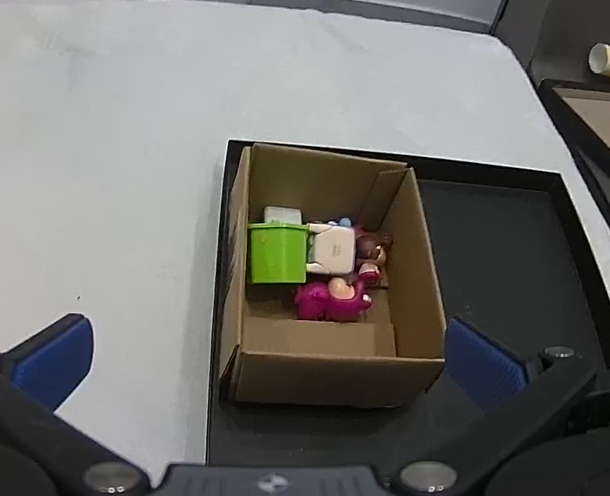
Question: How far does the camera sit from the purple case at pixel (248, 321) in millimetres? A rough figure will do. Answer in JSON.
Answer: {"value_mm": null}

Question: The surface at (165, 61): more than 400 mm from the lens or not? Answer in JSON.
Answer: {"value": true}

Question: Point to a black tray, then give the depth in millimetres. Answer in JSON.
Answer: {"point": [510, 257], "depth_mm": 565}

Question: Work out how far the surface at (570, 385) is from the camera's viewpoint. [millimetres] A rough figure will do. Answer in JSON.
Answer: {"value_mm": 83}

